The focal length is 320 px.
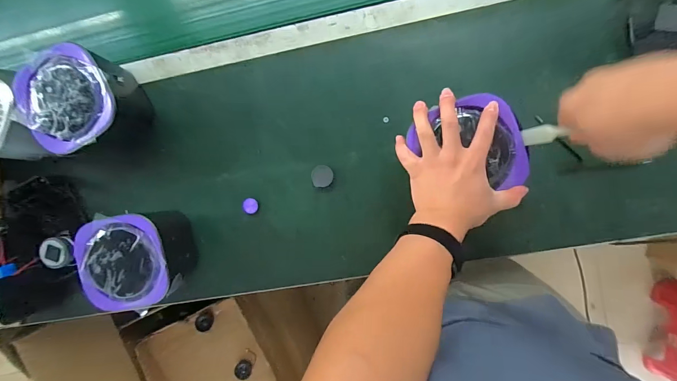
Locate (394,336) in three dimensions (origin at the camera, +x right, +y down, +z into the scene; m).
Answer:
(0.045, 0.115, 0.258)

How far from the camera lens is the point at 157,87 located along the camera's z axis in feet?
1.821

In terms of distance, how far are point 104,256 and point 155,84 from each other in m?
0.291

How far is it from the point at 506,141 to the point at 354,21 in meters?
0.302

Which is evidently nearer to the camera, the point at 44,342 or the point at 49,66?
the point at 49,66

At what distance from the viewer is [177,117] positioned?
21.99 inches

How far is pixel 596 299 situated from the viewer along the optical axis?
136.8 cm

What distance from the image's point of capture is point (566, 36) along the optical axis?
19.70 inches

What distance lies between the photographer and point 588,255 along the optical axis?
4.407ft

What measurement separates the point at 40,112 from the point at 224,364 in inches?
32.22

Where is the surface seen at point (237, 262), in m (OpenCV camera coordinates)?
(-0.179, 0.127, 0.573)

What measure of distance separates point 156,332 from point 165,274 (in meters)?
0.558

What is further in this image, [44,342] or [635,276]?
[635,276]

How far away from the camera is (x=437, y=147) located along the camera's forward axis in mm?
407

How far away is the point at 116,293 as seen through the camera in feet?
1.588

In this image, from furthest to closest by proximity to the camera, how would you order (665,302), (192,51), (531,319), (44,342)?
1. (665,302)
2. (44,342)
3. (192,51)
4. (531,319)

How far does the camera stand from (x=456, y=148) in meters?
0.400

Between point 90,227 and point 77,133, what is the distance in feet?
0.449

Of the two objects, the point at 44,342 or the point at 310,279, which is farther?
the point at 44,342

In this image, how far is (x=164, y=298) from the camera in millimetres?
487

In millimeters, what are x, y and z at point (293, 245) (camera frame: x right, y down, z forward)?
(-79, 98, 579)

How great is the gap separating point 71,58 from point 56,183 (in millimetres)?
230

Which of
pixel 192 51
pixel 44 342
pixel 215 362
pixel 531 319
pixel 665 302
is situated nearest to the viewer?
pixel 531 319
